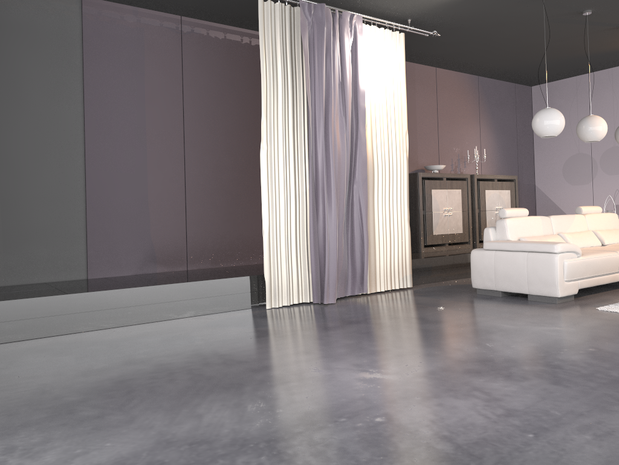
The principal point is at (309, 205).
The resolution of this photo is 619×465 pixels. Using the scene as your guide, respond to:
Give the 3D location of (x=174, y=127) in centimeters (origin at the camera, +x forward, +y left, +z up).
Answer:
(562, 142, 82)

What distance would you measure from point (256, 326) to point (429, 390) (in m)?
1.88

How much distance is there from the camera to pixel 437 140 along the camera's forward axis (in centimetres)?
799

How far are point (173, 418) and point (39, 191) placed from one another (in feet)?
11.1

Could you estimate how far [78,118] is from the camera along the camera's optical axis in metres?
5.09

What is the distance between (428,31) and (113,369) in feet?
16.1

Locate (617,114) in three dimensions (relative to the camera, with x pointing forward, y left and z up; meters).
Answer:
(8.27, -4.76, 1.41)

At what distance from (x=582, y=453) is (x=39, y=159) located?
474cm

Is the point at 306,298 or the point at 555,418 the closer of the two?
the point at 555,418

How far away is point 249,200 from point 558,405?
4305 mm

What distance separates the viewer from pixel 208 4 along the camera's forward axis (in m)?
5.42

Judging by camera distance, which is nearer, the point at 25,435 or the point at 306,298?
the point at 25,435

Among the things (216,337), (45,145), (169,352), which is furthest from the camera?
(45,145)

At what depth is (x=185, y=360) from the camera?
3.18m

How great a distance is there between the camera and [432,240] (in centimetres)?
725

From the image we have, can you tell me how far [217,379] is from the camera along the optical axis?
9.16 ft

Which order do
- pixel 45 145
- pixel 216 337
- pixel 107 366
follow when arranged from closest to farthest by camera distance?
pixel 107 366
pixel 216 337
pixel 45 145

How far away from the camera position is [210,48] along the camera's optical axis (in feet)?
19.3

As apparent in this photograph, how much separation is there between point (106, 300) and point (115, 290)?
0.31 feet

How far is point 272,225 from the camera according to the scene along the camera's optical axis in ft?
16.2

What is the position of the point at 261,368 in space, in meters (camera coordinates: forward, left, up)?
(2.97, 0.27, -0.90)

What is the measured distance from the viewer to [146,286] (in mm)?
4387

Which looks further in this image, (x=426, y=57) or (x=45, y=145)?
(x=426, y=57)
